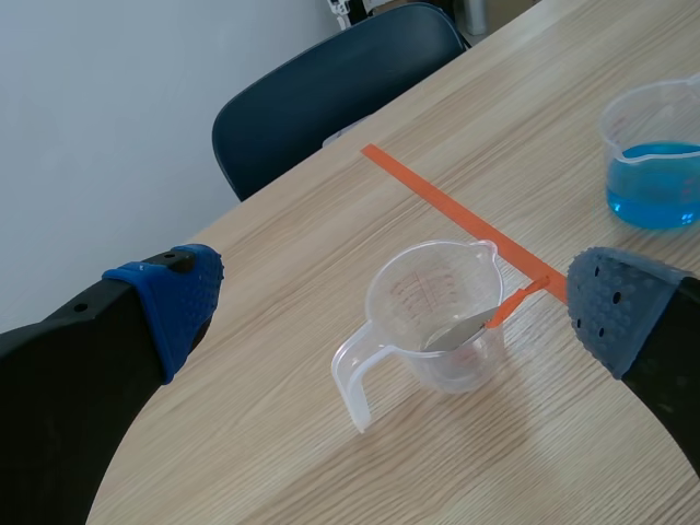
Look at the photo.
1. Answer this for the image: pixel column 417, row 69 closer to the camera than pixel column 676, row 224?
no
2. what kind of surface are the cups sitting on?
they're on a light table top with a wood grain look.
3. What distance separates pixel column 488, row 430 from the camera? Reply in plain English.
I'd say 30.0 centimeters.
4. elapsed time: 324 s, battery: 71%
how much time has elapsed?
324 seconds have elapsed.
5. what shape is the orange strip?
it's a long, thin, straight band.
6. Which is closer: the orange-handled spoon at pixel column 511, row 305, pixel column 453, row 431? Reply in plain English.
The orange-handled spoon at pixel column 511, row 305 is closer.
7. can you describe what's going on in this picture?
two clear plastic measuring cups sit on a wood-look table, one holding blue liquid and the other with an orange-handled utensil in it. an orange strip runs across the table, and there's a dark chair behind it. the gripper's blue-tipped fingers show at the left and right edges.
